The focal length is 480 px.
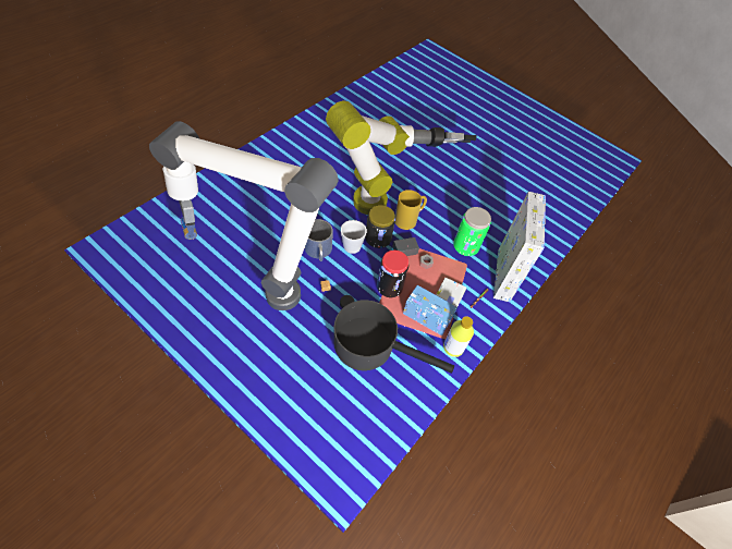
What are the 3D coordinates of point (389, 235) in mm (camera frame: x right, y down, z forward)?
(75, -121, 1502)

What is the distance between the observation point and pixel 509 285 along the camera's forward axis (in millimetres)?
1403

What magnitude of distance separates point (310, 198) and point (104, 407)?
148.6 cm

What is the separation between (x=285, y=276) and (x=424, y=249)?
19.72 inches

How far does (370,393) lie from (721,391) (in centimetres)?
186.7

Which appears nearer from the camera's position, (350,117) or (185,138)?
(185,138)

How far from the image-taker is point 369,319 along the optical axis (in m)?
1.39

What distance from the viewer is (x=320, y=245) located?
4.718 ft

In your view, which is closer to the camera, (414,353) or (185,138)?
(185,138)

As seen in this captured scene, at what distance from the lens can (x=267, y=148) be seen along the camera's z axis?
1.76m

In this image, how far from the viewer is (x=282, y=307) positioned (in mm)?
1373

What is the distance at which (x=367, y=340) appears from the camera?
1.35m

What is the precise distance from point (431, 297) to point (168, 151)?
76.2 cm

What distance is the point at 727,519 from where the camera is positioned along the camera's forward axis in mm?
1586

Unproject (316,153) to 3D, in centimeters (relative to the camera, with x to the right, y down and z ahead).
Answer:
(-17.9, -44.3, 176.5)

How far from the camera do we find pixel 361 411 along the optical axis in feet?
4.09

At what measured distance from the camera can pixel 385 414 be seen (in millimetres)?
1245

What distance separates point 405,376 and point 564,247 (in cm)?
74.4

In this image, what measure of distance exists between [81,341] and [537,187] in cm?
193.9

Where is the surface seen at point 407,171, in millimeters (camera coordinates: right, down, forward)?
(155, -377, 1752)
